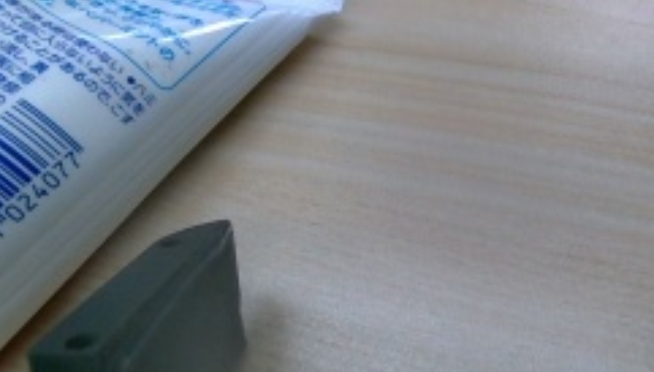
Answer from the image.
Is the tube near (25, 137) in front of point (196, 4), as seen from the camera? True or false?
True
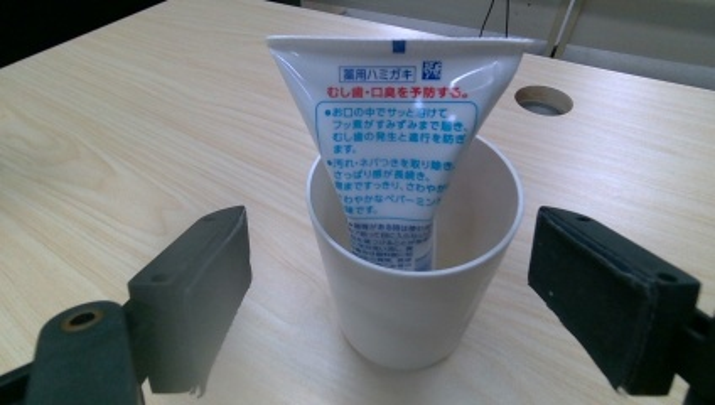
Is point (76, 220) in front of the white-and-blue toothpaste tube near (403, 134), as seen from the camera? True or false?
False
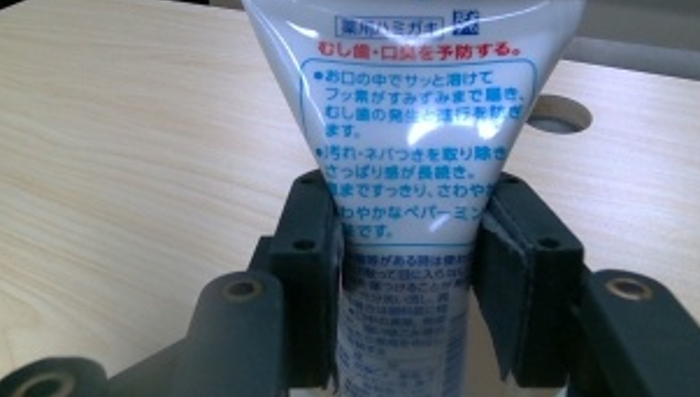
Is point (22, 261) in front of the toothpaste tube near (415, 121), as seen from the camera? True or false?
False
